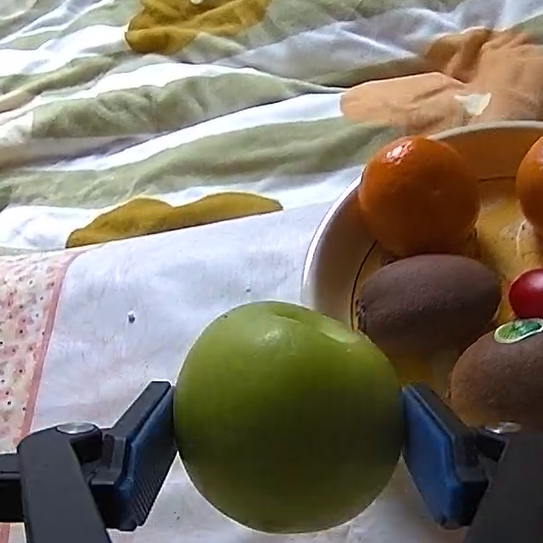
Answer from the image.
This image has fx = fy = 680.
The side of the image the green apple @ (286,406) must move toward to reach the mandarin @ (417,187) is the right.
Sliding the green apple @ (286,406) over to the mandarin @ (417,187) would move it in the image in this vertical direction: up.
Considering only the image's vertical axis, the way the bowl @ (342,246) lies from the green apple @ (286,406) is up.
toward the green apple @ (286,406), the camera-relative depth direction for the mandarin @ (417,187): closer
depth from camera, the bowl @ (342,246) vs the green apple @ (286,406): farther
